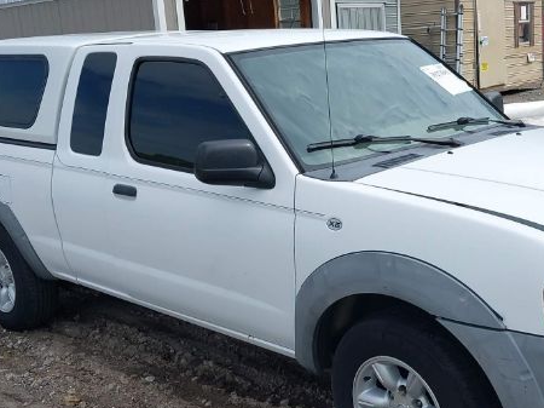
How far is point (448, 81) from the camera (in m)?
4.41
